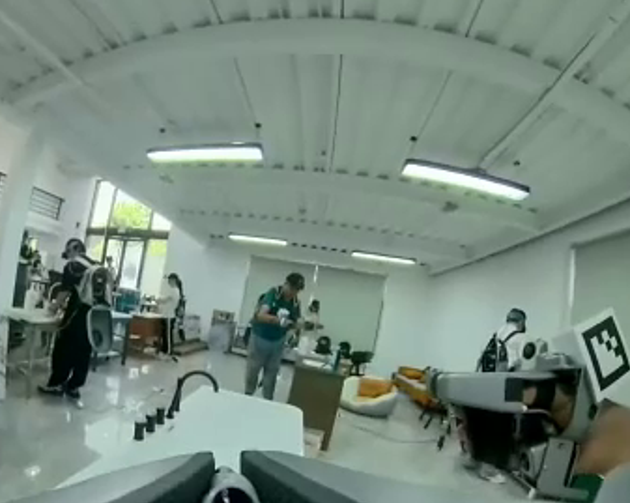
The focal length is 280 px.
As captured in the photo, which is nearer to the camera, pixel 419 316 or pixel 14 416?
pixel 14 416

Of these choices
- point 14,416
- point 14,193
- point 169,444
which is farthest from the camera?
point 14,193

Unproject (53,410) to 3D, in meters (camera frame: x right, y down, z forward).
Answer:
(-2.157, 1.281, 1.438)

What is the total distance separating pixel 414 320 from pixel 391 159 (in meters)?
3.667

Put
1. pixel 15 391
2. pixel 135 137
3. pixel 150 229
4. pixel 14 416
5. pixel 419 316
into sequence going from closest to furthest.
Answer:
1. pixel 14 416
2. pixel 15 391
3. pixel 135 137
4. pixel 150 229
5. pixel 419 316

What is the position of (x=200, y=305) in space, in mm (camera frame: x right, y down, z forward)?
(-2072, 963, 4859)

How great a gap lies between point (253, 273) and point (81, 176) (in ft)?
13.082

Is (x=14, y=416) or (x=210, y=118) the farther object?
(x=210, y=118)

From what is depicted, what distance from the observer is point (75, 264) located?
1.954 metres

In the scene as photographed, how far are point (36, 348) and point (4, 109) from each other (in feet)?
8.508

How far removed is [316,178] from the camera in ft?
11.537

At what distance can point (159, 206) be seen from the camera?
4.393 metres

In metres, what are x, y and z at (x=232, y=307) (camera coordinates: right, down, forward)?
(-1.471, 1.003, 4.950)

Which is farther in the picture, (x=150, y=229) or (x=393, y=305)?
(x=393, y=305)

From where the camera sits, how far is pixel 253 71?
2066 millimetres

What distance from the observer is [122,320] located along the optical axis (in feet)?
10.806

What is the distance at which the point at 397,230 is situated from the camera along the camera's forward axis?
17.250 feet

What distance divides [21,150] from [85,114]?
2.471 ft

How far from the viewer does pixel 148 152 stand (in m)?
2.537

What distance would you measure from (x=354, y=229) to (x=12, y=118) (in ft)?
16.620

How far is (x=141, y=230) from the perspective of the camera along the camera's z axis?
460.9 centimetres

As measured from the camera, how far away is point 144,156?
321.9 cm

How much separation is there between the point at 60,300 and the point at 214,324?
3.215 m
